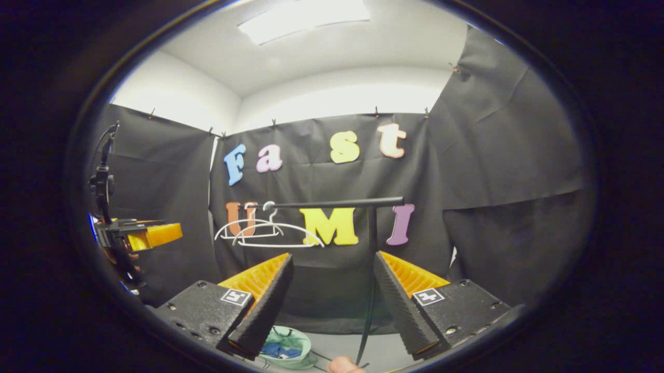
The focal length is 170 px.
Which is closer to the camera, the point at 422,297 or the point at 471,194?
the point at 422,297

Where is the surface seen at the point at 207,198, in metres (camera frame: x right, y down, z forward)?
(-0.947, 0.065, 0.999)

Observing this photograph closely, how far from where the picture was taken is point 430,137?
985 mm

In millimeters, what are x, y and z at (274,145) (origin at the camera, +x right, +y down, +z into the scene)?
(-420, -368, 1106)

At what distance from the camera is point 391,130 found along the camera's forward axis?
40.76 inches

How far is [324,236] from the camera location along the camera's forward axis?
38.78 inches

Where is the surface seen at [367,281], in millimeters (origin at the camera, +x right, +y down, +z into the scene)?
(229, 687, 949)

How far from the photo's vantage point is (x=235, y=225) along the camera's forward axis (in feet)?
3.461

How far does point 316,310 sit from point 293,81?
110.32 inches

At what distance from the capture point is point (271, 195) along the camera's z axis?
106.4 cm

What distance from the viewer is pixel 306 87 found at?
5.358ft

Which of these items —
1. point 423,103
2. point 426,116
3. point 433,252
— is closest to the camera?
point 433,252

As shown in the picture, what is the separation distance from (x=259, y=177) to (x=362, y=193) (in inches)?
27.88

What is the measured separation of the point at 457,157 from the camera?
70.6 cm

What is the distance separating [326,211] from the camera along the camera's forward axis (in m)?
1.001

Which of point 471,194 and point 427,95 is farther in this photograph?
point 427,95

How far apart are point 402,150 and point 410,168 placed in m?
0.148

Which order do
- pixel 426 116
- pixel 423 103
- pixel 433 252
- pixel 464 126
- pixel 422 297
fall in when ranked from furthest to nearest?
pixel 423 103, pixel 426 116, pixel 433 252, pixel 464 126, pixel 422 297

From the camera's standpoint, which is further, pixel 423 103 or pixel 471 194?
pixel 423 103

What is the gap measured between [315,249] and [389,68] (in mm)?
2389

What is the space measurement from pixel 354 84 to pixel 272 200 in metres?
1.637

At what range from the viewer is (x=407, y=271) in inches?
4.01

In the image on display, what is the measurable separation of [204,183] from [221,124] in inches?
46.83
